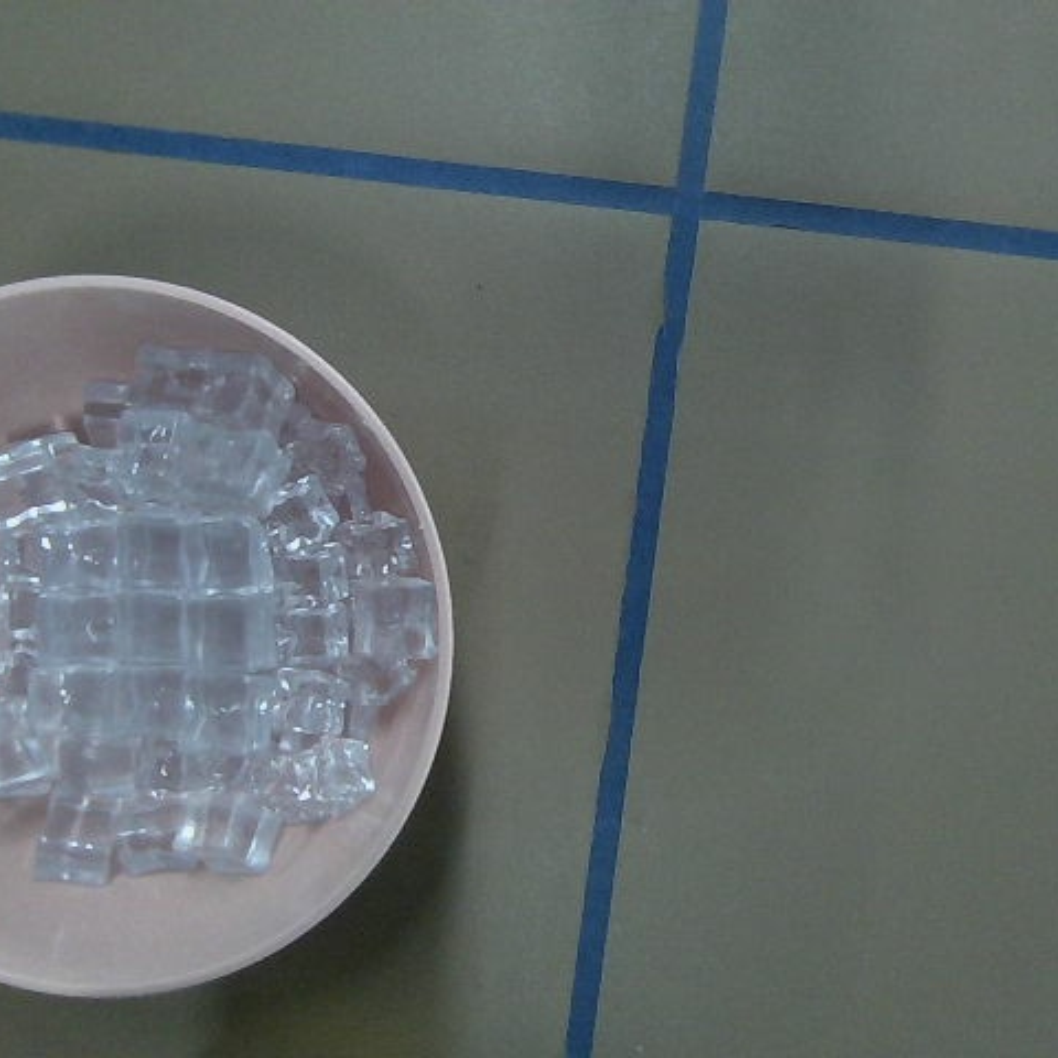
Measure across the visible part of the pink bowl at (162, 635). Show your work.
Actual size ≈ 19.6 cm
Opposite edges: (162, 283), (162, 990)
Apparent size = 990 − 283 = 707 px
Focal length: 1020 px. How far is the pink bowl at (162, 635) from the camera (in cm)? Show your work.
Depth = focal length × actual size ÷ apparent size = 1020 × 19.6 ÷ 707 = 28.3 cm
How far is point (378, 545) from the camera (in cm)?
33.0
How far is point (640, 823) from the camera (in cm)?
37.6
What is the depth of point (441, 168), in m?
0.37
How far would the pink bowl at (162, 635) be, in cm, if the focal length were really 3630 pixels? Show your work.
Depth = focal length × actual size ÷ apparent size = 3630 × 19.6 ÷ 707 = 100.6 cm
